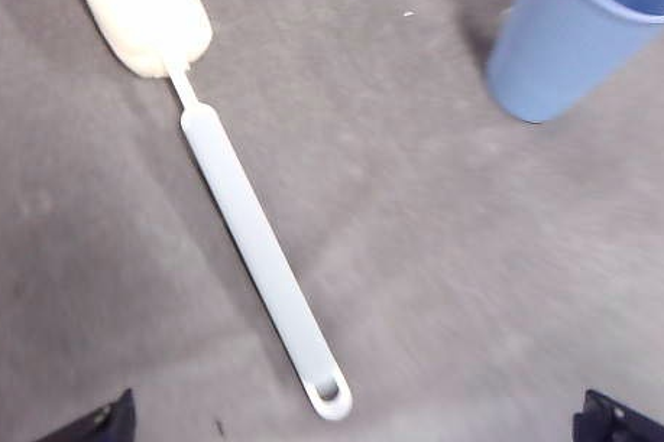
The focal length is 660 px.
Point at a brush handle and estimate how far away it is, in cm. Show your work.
Pixel: (259, 249)
Opposite edges: (191, 105), (340, 418)
Size in the image = √((340 - 191)² + (418 - 105)²) = 347 px
Actual size ≈ 17.4 cm
Distance from the camera = focal length × actual size / size in the image = 660 × 17.4 / 347 = 33.1 cm
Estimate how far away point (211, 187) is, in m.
0.326
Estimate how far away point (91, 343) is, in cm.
30.0
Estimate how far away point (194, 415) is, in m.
0.299
